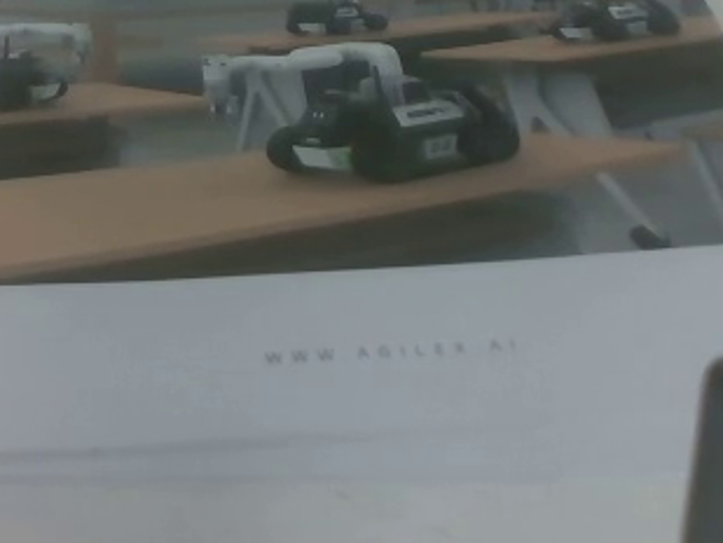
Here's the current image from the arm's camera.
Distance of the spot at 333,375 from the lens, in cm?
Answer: 29.5 centimetres
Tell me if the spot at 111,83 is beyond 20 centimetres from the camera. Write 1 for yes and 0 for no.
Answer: 1
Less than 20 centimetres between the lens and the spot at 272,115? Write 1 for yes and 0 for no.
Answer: 0
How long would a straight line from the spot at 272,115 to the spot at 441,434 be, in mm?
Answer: 109 millimetres
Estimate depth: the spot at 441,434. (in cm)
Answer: 28.5 centimetres
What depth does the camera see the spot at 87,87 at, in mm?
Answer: 366 millimetres
